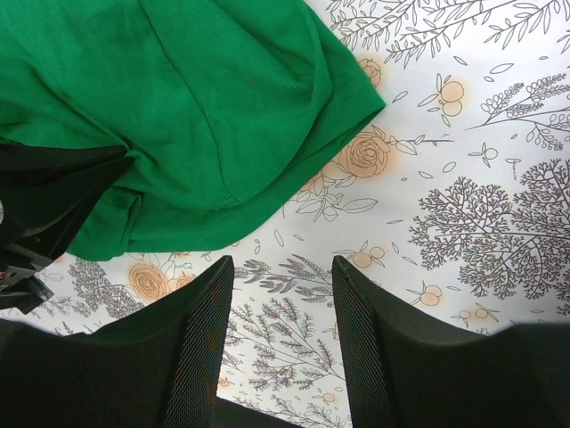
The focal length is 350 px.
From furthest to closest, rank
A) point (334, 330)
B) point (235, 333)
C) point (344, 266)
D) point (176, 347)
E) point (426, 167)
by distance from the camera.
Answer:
point (235, 333)
point (334, 330)
point (426, 167)
point (344, 266)
point (176, 347)

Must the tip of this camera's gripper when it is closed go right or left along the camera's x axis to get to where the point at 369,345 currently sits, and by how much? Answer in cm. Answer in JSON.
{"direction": "right", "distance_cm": 2.1}

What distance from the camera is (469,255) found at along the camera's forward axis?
0.648ft

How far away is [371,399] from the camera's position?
80 millimetres

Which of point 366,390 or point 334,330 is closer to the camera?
point 366,390

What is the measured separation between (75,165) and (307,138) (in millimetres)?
125

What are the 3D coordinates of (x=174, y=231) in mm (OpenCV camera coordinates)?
(-75, 9, 237)

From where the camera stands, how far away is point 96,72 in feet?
0.640

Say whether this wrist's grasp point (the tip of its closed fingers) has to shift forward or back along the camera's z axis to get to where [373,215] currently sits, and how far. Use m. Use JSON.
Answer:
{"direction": "forward", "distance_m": 0.057}

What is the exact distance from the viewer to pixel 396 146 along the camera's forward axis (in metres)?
0.187

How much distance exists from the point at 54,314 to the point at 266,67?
338 millimetres

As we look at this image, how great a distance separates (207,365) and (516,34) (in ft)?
0.601

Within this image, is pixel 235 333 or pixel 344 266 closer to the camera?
pixel 344 266

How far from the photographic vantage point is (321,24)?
0.166m

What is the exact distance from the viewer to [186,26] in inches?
6.56

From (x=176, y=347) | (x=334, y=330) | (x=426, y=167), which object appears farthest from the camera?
(x=334, y=330)

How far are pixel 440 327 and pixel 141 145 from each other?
20.0 cm

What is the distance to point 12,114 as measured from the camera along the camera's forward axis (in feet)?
0.707

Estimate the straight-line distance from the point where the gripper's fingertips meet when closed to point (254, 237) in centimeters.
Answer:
9.3

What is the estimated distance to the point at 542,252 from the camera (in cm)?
18.5

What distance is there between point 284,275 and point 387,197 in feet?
0.294

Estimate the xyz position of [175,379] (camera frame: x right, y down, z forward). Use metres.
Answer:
(-0.023, 0.033, 0.072)

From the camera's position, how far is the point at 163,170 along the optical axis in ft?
0.725

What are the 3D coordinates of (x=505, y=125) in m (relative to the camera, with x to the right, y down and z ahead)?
(0.107, -0.045, 0.168)

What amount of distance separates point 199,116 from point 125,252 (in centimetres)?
12.3

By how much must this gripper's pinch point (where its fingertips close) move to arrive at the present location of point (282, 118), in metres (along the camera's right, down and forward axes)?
(0.000, -0.072, 0.035)
